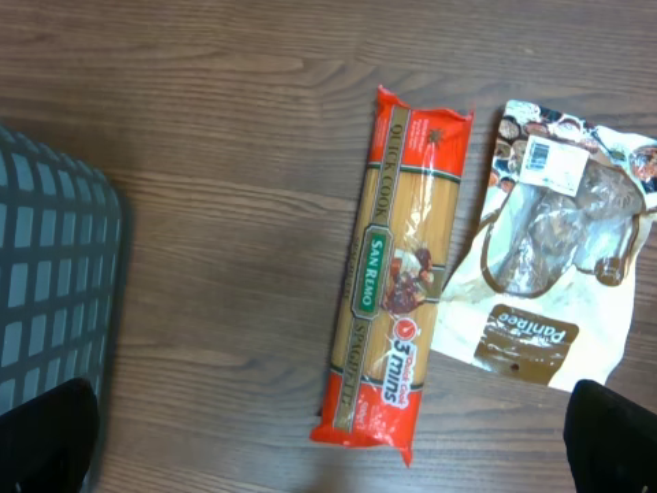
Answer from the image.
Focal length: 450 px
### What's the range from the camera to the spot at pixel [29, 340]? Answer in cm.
Around 27.8 centimeters

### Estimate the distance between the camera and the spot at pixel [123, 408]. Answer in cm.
Around 43.5 centimeters

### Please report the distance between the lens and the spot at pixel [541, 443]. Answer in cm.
Around 39.7 centimeters

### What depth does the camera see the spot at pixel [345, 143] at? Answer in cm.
Around 40.9 centimeters

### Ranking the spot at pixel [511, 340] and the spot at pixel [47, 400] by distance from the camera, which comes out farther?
The spot at pixel [511, 340]

